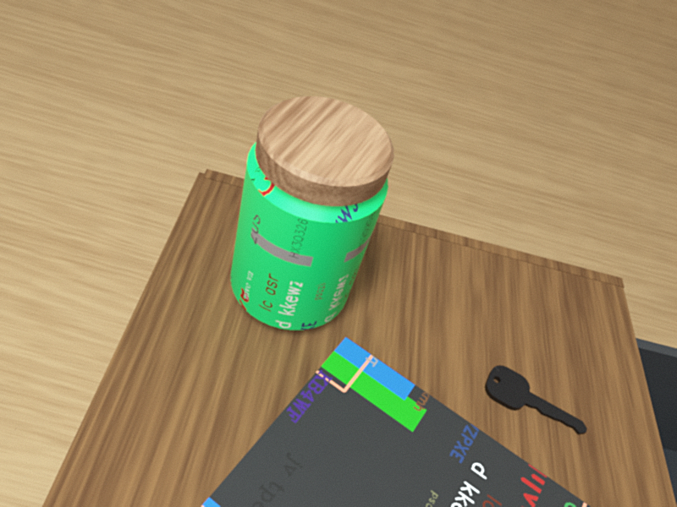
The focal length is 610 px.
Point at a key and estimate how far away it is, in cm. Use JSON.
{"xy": [520, 396], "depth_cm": 31.6}
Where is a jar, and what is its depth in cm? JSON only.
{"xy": [308, 209], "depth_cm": 25.1}
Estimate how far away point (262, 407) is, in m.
0.284
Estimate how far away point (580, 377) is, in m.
0.338
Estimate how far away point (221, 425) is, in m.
0.274
